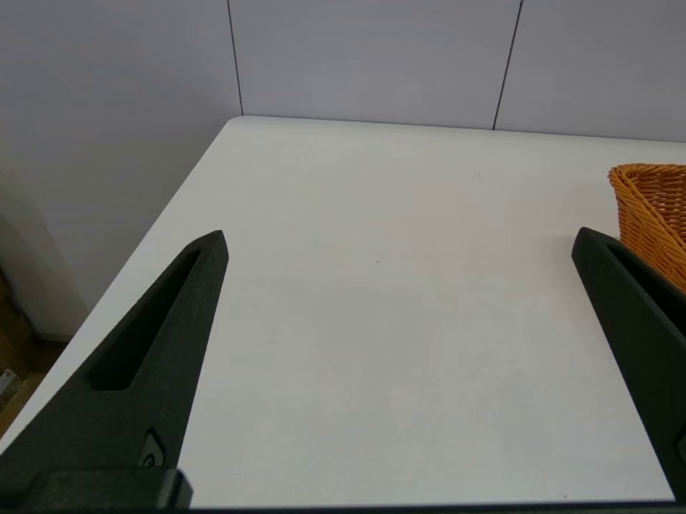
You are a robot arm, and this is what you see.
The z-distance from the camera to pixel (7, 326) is 108.1 cm.
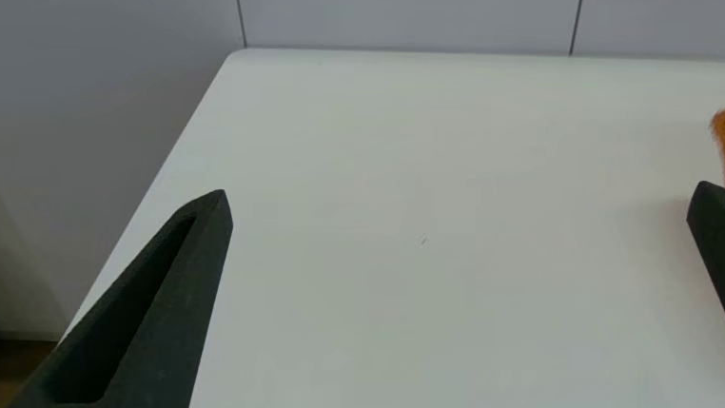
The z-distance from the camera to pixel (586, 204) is 51.6 cm.
